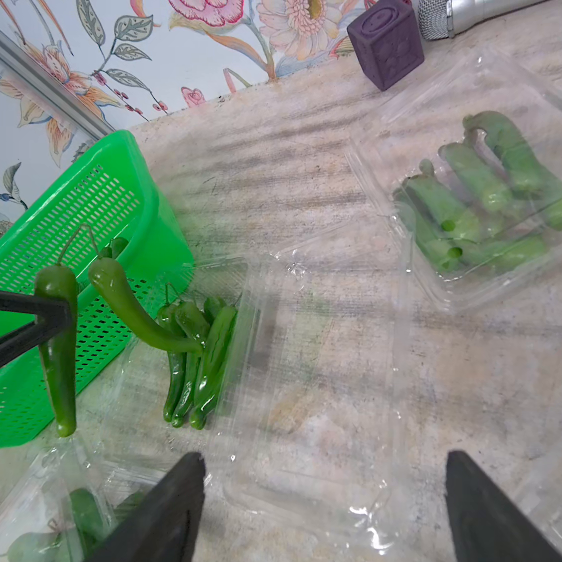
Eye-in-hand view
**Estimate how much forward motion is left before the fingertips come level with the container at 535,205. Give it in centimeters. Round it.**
Along where the gripper points, the separation between its tips and the container at 535,205 is 16 cm.

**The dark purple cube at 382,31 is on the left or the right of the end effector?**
To center on the dark purple cube at 382,31, the arm must translate right.

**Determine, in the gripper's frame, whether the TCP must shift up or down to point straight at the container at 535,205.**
In the tool frame, the vertical direction toward the container at 535,205 is up.

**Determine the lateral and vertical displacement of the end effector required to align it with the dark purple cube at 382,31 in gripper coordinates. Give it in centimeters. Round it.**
To center the dark purple cube at 382,31 on the tool axis, the gripper moves 6 cm to the right and 15 cm up.

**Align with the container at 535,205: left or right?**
From the hand's current position, the container at 535,205 is to the right.

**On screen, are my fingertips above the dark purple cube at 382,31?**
No.

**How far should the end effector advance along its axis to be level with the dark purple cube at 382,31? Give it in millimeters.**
Moving straight along its axis, the tool tip reaches the level of the dark purple cube at 382,31 after 355 mm.

